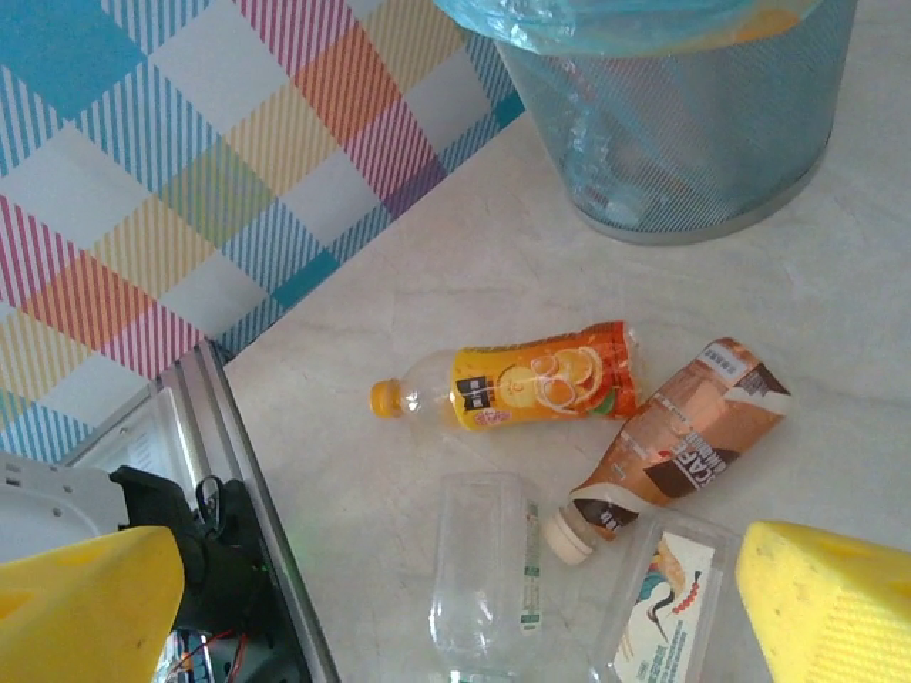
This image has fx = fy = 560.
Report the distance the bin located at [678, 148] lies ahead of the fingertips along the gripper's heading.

29.8 centimeters

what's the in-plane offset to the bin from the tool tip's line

Right by 14.0 centimeters, up by 2.8 centimeters

